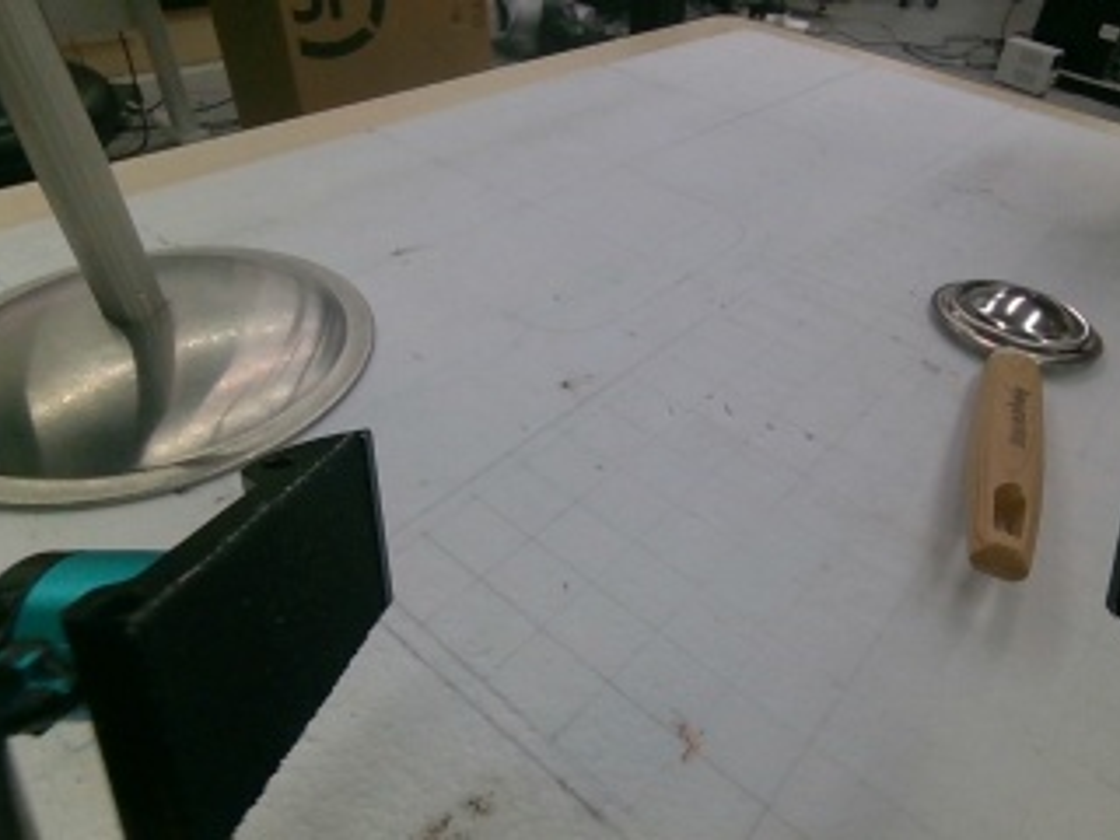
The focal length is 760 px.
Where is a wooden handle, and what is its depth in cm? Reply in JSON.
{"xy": [1002, 470], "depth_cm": 22.9}
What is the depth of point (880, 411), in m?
0.287
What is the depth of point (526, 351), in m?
0.294
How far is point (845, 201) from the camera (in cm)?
42.7
